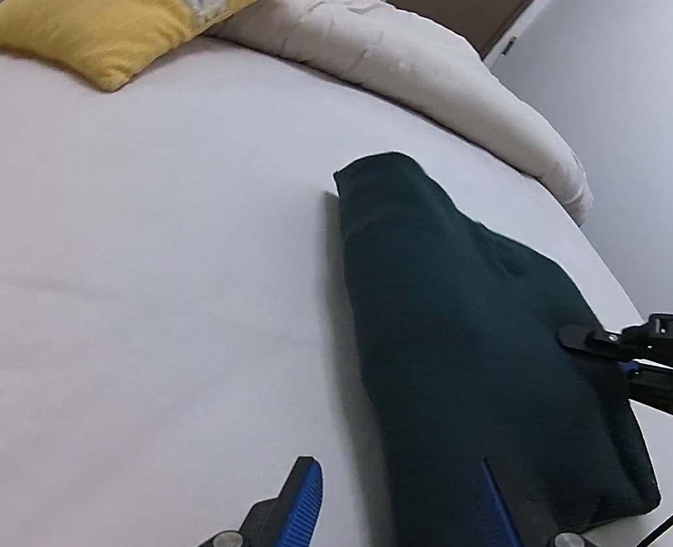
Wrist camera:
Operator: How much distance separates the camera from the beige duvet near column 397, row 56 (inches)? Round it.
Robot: 26 in
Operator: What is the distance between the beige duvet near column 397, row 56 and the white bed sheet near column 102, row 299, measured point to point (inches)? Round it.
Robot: 26 in
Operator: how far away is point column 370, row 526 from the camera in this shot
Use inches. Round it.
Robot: 6 in
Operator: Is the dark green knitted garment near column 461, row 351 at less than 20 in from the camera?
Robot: Yes
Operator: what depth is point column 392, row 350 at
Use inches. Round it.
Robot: 8 in
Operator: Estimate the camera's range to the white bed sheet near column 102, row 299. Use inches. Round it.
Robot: 8 in
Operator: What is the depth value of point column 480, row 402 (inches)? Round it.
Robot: 7 in
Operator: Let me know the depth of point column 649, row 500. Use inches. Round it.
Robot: 7 in
